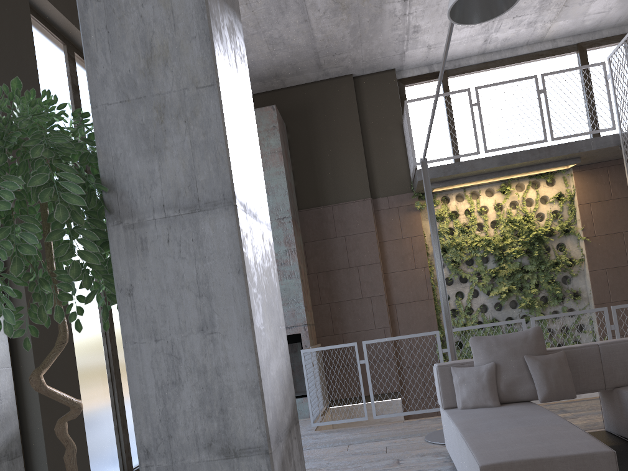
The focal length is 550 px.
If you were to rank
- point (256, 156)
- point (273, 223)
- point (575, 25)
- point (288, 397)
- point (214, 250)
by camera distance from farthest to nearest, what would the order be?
point (575, 25), point (273, 223), point (256, 156), point (288, 397), point (214, 250)

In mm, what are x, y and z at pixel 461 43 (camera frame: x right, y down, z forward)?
(2192, -2810, 8612)

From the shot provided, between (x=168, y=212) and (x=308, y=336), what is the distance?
6199mm

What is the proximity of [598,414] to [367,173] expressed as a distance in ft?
16.0

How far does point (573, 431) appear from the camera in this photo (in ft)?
9.62

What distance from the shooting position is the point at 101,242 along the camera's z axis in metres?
1.83

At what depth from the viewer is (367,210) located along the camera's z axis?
8.63m

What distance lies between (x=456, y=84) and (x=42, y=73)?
245 inches

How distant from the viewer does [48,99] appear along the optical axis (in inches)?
75.0

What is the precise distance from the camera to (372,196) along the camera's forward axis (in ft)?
28.8

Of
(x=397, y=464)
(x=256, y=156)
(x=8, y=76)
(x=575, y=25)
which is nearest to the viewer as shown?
(x=256, y=156)

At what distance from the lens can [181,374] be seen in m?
1.56

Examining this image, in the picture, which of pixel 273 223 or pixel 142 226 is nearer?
pixel 142 226

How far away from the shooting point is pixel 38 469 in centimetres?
349

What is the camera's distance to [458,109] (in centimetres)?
898

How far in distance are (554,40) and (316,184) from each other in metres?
4.26

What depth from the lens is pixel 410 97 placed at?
9.11 meters

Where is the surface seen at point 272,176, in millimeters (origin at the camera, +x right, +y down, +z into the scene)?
(-606, -832, 8076)

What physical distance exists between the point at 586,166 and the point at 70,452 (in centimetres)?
838

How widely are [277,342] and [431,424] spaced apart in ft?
14.9

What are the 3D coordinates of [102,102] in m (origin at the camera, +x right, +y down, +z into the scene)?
(-0.64, -0.40, 1.72)

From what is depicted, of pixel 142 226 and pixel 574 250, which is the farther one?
pixel 574 250

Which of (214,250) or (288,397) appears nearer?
(214,250)
